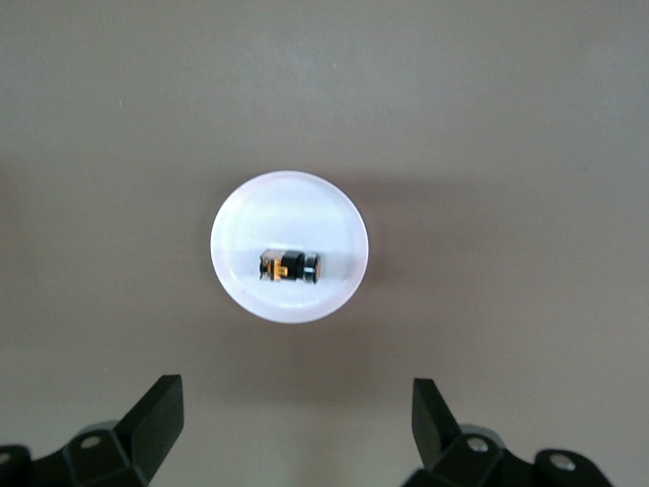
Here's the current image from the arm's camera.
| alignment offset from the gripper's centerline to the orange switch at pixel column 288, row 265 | 3 centimetres to the left and 0 centimetres up |
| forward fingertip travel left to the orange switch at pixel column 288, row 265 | 28 centimetres |
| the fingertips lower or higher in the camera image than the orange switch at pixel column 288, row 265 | lower |
